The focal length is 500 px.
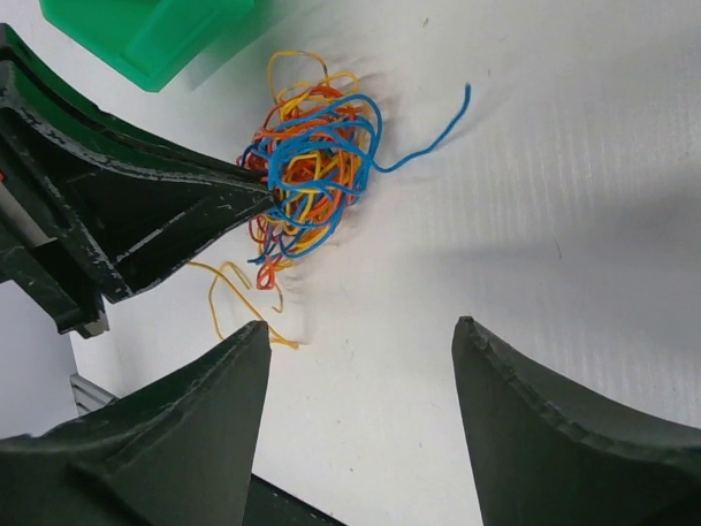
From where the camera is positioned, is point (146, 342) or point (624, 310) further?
point (146, 342)

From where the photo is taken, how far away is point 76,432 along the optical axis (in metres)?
0.069

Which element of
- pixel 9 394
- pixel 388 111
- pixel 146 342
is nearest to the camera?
pixel 388 111

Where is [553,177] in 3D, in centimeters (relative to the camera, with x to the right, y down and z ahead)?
(7.1, -3.0, 17.2)

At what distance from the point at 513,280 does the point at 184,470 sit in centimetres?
14.6

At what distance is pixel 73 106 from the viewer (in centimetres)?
18.5

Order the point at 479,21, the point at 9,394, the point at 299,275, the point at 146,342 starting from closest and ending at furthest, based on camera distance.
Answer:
the point at 479,21, the point at 299,275, the point at 146,342, the point at 9,394

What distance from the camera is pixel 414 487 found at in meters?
0.254

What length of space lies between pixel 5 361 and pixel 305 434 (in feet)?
1.901

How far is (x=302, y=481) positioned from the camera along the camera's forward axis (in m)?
0.330

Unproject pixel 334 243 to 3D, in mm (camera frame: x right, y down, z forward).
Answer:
(-9, -11, 263)

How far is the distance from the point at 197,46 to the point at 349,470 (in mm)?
254

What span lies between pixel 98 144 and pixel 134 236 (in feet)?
0.147

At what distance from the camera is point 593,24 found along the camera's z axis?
6.03 inches

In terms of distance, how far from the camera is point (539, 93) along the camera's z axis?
17.0 centimetres

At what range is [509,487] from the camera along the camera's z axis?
0.091 m

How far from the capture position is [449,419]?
0.750 ft

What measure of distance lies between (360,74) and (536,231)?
0.109 metres

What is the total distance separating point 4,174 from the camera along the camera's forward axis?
0.155m

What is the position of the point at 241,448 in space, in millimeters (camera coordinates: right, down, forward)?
(-25, 42, 112)

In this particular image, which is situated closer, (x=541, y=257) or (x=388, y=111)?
(x=541, y=257)

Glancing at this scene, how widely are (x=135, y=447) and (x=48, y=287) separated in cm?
14.8

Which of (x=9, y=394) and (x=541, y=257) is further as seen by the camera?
(x=9, y=394)
